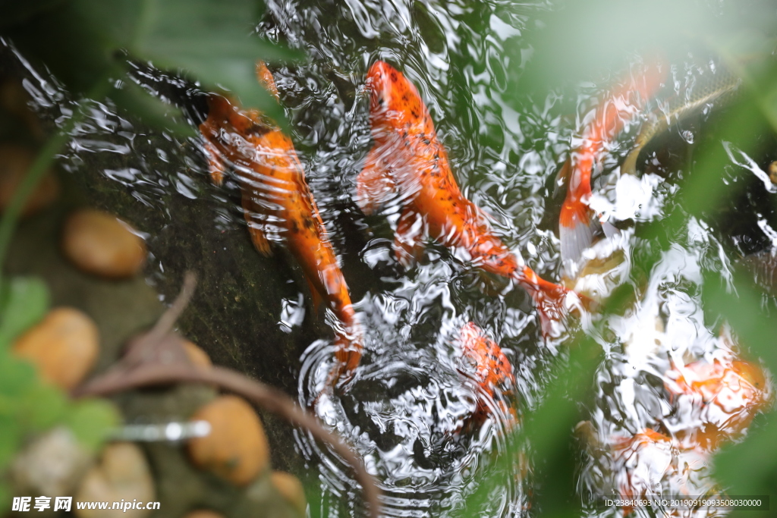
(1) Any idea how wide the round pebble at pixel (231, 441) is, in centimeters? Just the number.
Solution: 6.5
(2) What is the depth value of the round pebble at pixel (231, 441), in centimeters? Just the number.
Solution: 49.5
